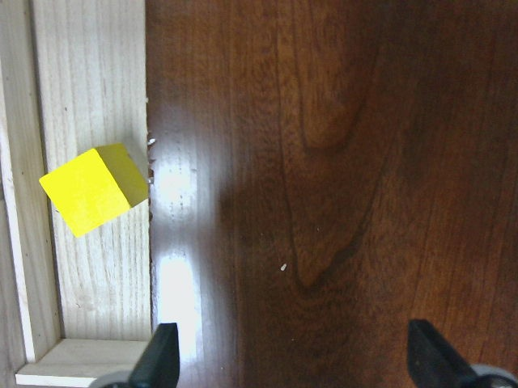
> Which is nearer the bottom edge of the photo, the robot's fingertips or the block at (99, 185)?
the robot's fingertips
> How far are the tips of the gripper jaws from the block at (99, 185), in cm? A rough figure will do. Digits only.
18
